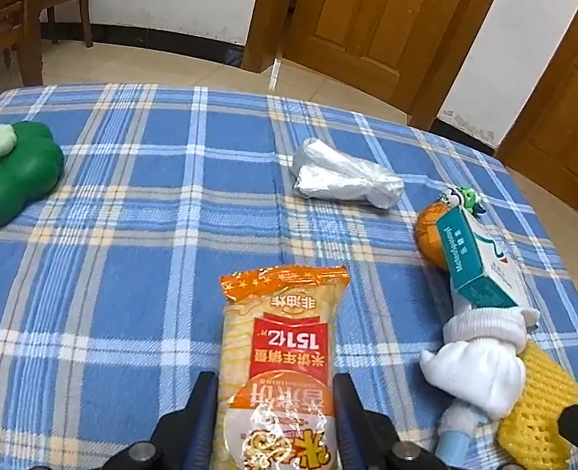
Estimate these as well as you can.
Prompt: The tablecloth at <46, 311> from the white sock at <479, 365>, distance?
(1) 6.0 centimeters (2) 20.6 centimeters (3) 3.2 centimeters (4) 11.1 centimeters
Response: (2)

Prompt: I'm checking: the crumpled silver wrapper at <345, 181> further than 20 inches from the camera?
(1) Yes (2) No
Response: (2)

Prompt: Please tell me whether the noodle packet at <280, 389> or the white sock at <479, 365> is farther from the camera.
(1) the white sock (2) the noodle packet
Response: (1)

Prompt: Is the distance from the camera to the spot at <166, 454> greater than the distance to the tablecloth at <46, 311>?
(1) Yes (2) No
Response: (2)

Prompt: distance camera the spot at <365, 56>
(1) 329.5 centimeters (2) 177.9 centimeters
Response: (2)

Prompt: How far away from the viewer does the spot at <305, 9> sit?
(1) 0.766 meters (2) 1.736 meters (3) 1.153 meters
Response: (2)

